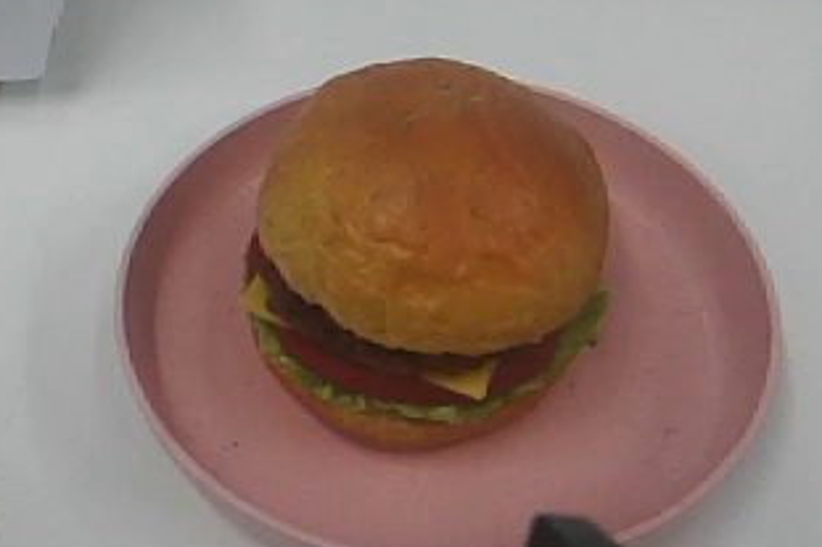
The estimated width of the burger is 0.106 m.
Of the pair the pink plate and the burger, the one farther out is the pink plate.
